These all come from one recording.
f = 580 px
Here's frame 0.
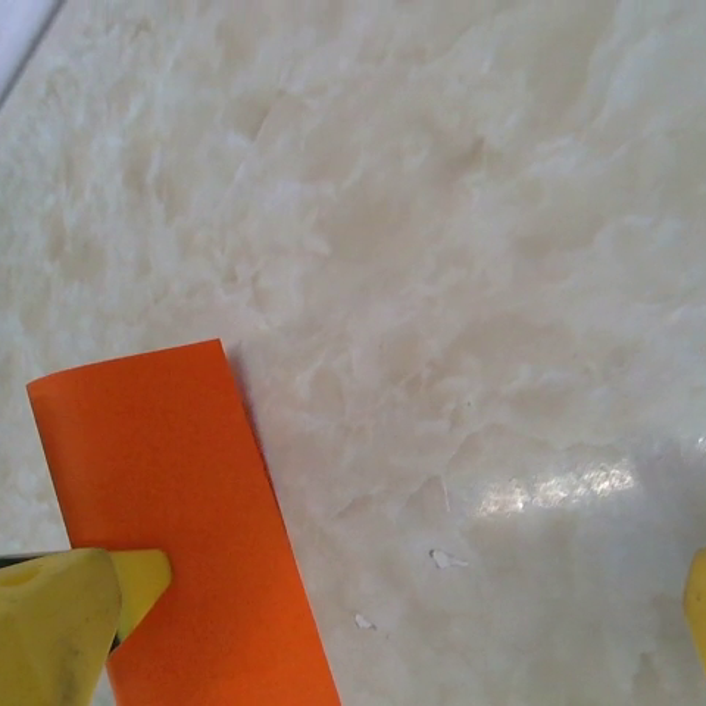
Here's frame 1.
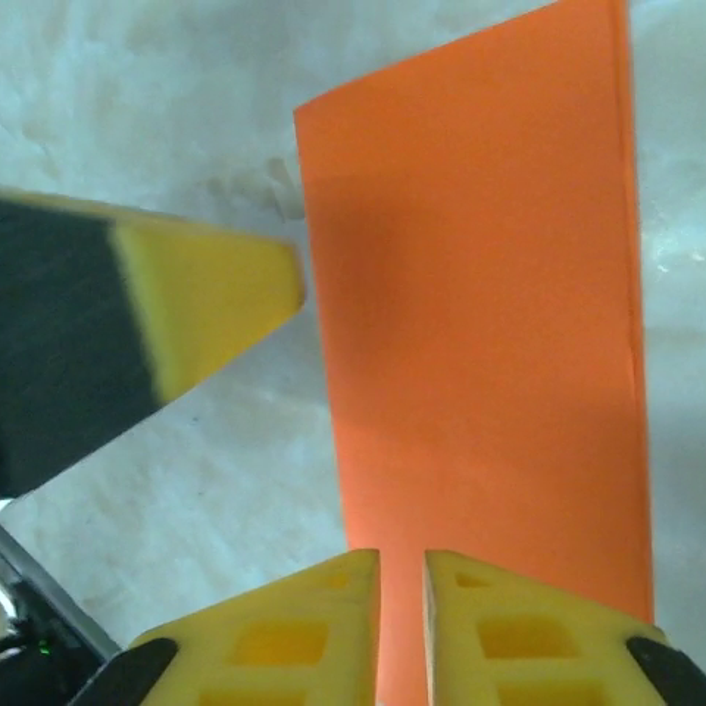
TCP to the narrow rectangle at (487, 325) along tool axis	70 mm
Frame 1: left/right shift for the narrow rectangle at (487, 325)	23 mm to the right
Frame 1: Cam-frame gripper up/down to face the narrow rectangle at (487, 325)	Up
